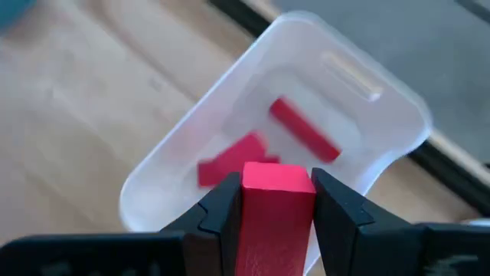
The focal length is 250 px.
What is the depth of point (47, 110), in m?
0.249
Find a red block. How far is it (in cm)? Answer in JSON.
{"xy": [278, 188], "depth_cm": 8.8}
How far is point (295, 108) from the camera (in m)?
0.253
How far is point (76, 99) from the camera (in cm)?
25.3
